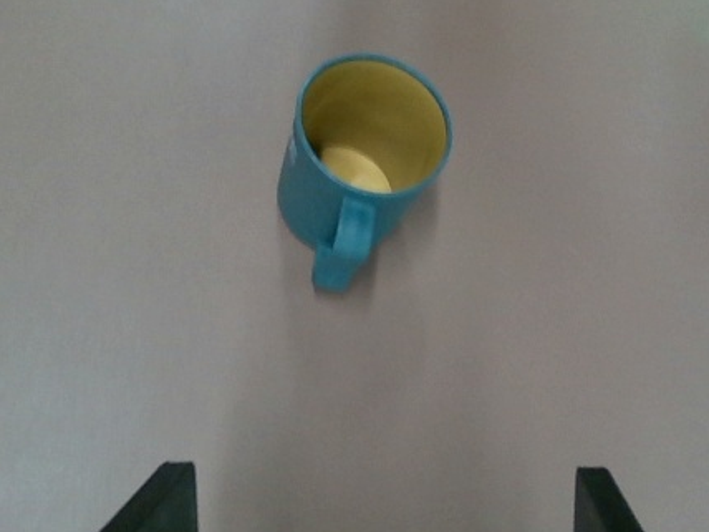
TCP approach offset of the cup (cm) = 23.2
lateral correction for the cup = left
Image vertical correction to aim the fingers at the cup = up
